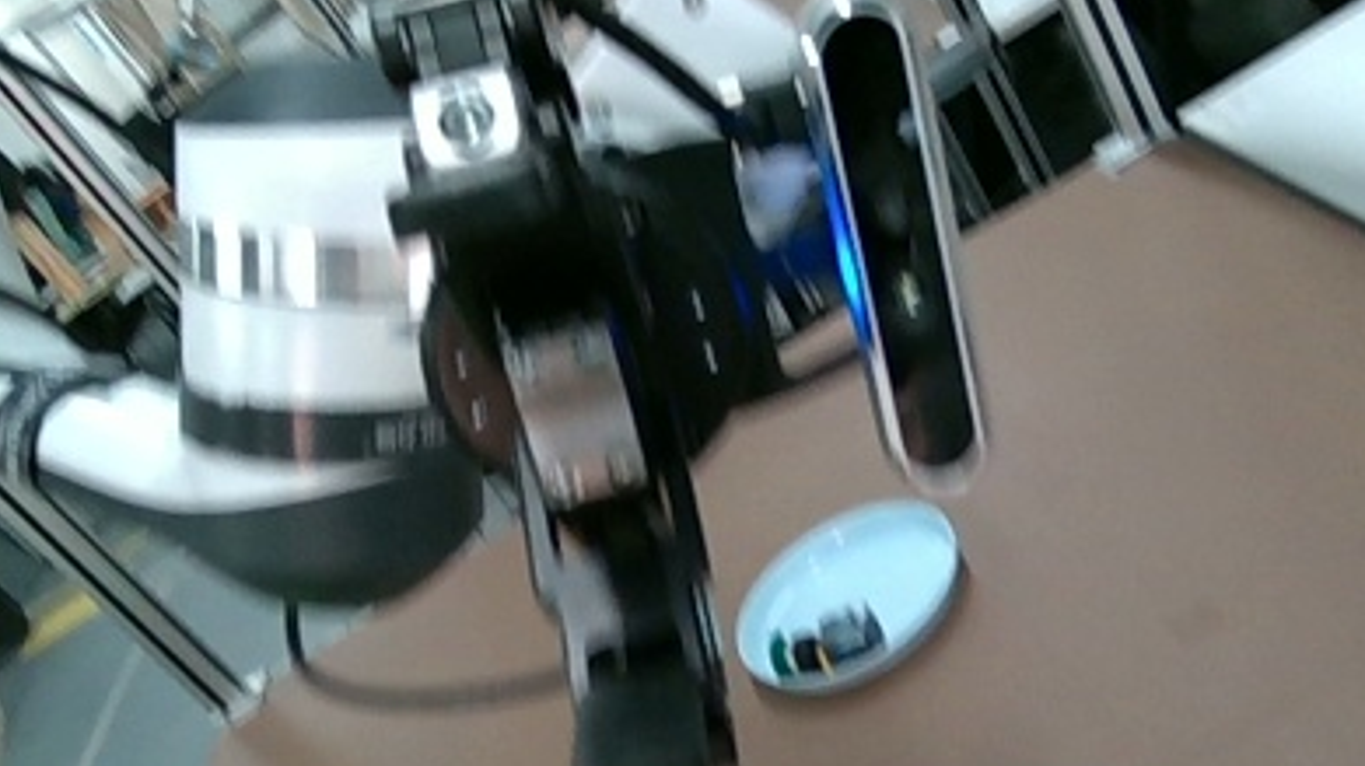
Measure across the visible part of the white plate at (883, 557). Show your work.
Actual size ≈ 18.0 cm
Opposite edges: (750, 666), (951, 532)
Size in pixels = √((951 - 750)² + (666 - 532)²) = 242 px
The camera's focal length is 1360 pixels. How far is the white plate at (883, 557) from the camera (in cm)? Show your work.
Distance from the camera = focal length × actual size / size in pixels = 1360 × 18.0 / 242 = 101.2 cm
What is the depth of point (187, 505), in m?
0.37
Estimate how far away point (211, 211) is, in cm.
33.9
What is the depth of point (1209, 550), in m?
0.86
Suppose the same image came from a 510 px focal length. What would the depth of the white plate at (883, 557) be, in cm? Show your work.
Distance from the camera = focal length × actual size / size in pixels = 510 × 18.0 / 242 = 37.9 cm
